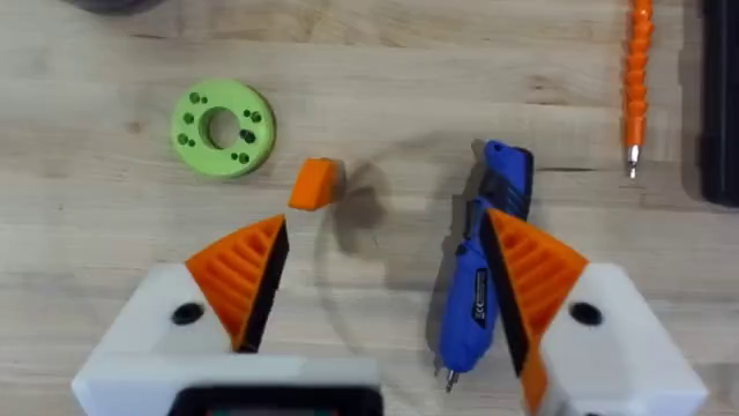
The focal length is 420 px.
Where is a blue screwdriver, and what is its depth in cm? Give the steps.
Location: (504, 194)
Edge pixels: (446, 388), (515, 147)
Span in the image = √((515 − 446)² + (388 − 147)²) = 251 px
Real span ≈ 22.4 cm
Distance = focal length × real span / span in the image = 420 × 22.4 / 251 = 37.5 cm
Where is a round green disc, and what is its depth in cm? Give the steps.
Location: (216, 96)
Edge pixels: (172, 127), (274, 127)
Span in the image = 274 − 172 = 102 px
Real span ≈ 9.0 cm
Distance = focal length × real span / span in the image = 420 × 9.0 / 102 = 37.1 cm
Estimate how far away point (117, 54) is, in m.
0.39
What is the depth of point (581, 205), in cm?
39.3
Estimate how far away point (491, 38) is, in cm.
38.6
